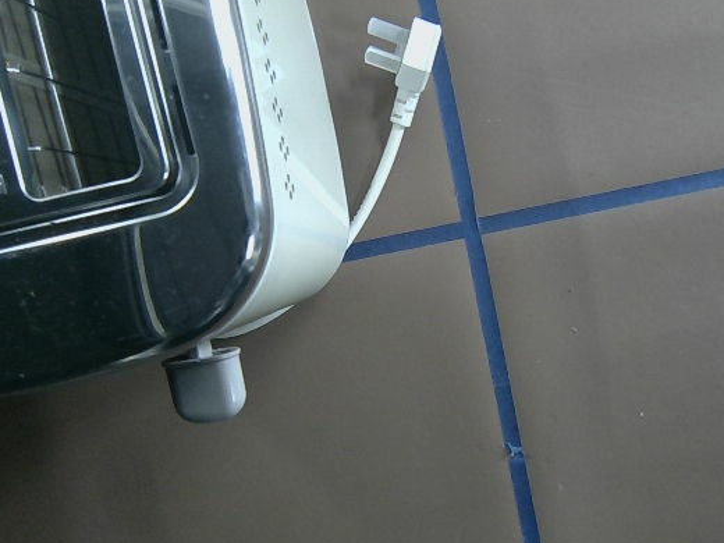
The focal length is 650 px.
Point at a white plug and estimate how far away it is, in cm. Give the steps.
Position in the image: (415, 43)
Edges: (365, 60), (428, 77)
Span in the image = √((428 − 365)² + (77 − 60)²) = 65 px
Physical span ≈ 3.5 cm
Depth = focal length × physical span ÷ span in the image = 650 × 3.5 ÷ 65 = 35.0 cm
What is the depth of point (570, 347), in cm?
37.3
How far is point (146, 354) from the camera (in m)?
0.20
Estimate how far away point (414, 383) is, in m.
0.38
